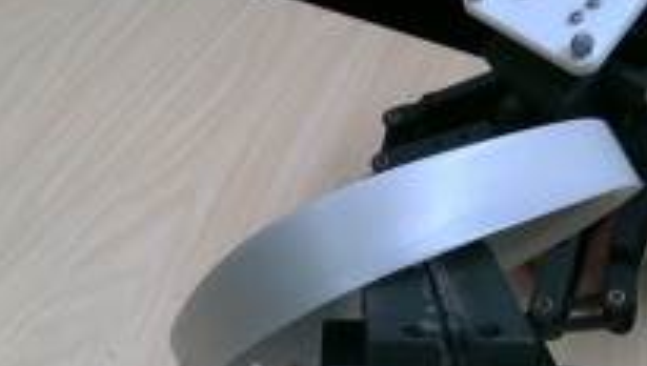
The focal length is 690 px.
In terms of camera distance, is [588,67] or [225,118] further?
[225,118]

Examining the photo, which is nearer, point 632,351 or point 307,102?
point 632,351

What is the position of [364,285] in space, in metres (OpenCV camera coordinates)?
(0.006, 0.014, 0.094)

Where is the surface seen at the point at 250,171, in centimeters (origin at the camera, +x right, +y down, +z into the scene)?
(-3.6, -0.5, 35.2)

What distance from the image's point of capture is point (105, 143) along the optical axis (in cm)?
35.2

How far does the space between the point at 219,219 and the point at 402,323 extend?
0.246 metres

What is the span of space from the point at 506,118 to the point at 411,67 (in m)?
0.210

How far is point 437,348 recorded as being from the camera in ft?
0.261

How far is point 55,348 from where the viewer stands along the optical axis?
25.8cm

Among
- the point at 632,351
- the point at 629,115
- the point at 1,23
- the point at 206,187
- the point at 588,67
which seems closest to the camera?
the point at 588,67

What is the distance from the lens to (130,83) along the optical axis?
1.293ft

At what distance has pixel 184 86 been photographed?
39.8 cm

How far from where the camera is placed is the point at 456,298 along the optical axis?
88 millimetres

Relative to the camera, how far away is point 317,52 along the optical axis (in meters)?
0.451

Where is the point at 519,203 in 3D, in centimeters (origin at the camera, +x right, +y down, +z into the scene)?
(2.8, 0.3, 9.6)

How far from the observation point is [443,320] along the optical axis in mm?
85

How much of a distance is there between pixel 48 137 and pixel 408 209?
0.969 ft

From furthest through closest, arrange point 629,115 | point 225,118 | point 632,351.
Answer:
point 225,118
point 632,351
point 629,115

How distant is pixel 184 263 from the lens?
299mm

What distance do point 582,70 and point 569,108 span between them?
0.056 ft

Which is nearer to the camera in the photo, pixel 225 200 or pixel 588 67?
pixel 588 67

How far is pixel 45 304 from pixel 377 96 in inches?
9.05

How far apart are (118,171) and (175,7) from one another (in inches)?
6.61
